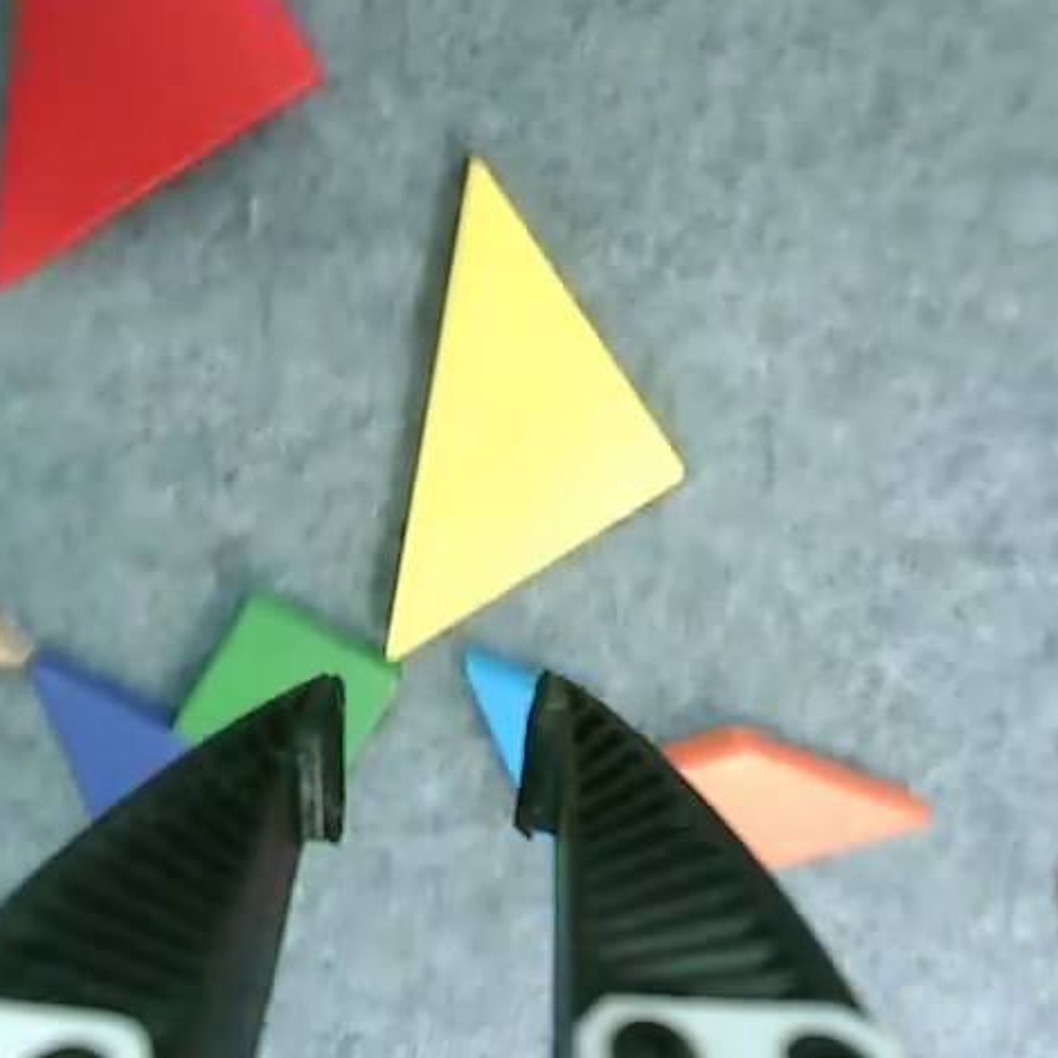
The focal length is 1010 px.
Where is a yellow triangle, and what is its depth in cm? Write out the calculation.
Position in the image: (518, 451)
Edge pixels: (426, 408), (673, 449)
Span in the image = √((673 − 426)² + (449 − 408)²) = 250 px
True span ≈ 4.6 cm
Distance from the camera = focal length × true span / span in the image = 1010 × 4.6 / 250 = 18.6 cm
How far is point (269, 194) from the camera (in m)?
0.18
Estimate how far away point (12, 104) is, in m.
0.17
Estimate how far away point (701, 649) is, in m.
0.21
